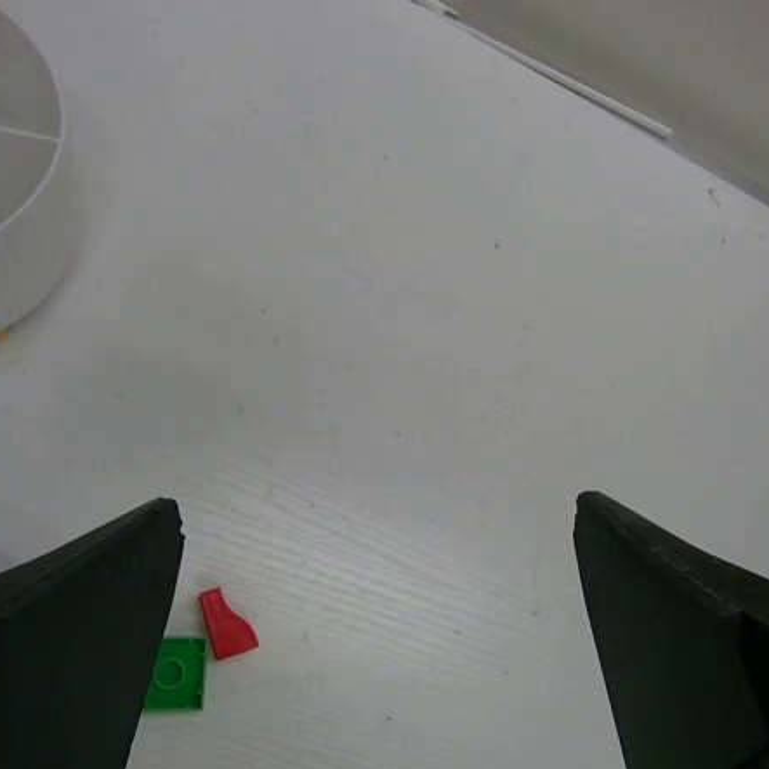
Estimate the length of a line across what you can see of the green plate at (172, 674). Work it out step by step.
Physical size ≈ 3.1 cm
Opposite edges: (173, 710), (181, 635)
Size in pixels = √((181 − 173)² + (710 − 635)²) = 75 px
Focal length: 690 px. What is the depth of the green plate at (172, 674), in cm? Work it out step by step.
Depth = focal length × physical size / size in pixels = 690 × 3.1 / 75 = 28.5 cm
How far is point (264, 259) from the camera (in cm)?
39.4
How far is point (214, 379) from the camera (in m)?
0.36
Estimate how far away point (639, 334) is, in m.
0.47
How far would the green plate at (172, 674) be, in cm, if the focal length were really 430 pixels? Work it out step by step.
Depth = focal length × physical size / size in pixels = 430 × 3.1 / 75 = 17.8 cm
